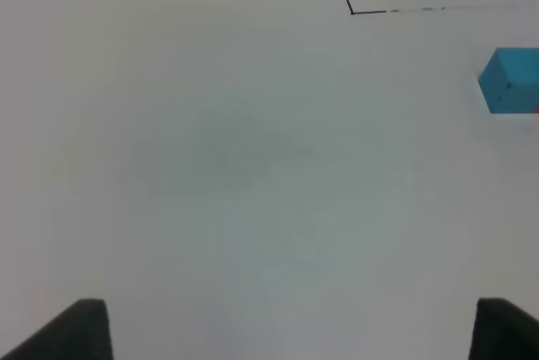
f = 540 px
To line the gripper up with the blue block at 516,81, it needs to move seventeen centimetres right.
The approach-axis offset between the TCP and the blue block at 516,81 is twenty-nine centimetres.
